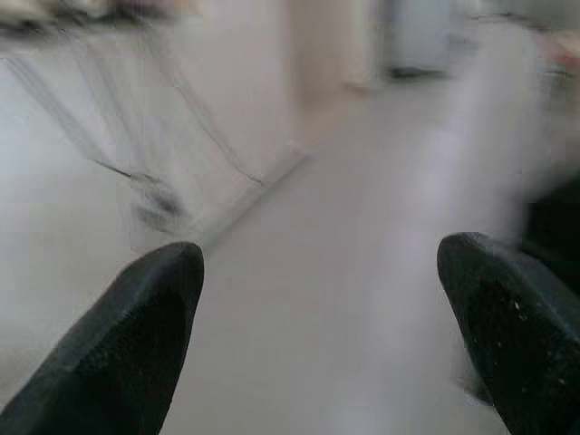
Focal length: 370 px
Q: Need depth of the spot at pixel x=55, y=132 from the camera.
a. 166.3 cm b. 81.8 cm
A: b
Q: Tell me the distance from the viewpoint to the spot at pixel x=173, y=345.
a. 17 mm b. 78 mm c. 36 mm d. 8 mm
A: b
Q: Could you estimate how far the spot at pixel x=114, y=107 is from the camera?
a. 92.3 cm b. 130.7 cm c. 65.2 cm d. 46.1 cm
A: a
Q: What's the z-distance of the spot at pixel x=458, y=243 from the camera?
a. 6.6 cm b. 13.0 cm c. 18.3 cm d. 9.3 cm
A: d
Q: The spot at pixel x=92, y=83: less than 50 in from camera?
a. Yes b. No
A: a
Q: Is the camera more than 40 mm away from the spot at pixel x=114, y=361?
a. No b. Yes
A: b
